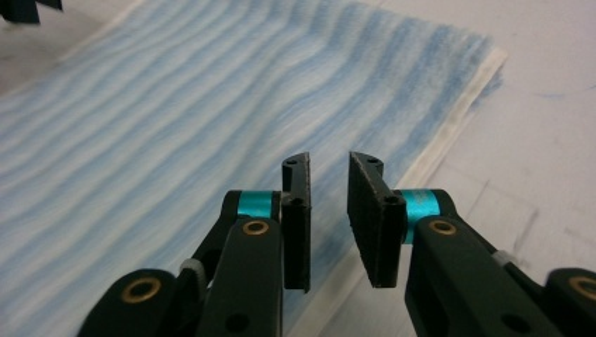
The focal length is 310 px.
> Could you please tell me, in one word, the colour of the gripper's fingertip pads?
Black
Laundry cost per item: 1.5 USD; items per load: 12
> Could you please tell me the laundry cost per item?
The laundry cost per item is 1.5 USD.
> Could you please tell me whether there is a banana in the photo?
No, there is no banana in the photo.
> How far away from the viewer does the spot at (138,215) sit?
It's roughly 0.149m from the lens.
> hey which is further back, the spot at (295,214) or the spot at (578,83)
the spot at (578,83)
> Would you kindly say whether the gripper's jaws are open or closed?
The gripper's jaws are open, with a gap between them.
> Measure the spot at (138,215) to the towel at (175,127), straight line.
Looks like 0.056m.
> From the viewpoint of this shot, is the towel at (175,127) under 0.39m away?
Yes.
